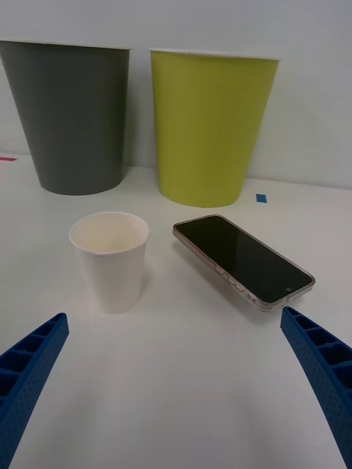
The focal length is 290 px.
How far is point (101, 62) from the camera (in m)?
0.406
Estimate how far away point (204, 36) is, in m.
0.511
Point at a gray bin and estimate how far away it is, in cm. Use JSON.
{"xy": [72, 114], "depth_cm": 43.3}
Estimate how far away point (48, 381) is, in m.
0.224
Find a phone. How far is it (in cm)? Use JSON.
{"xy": [267, 279], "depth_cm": 28.8}
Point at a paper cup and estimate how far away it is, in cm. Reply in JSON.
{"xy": [111, 254], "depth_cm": 23.6}
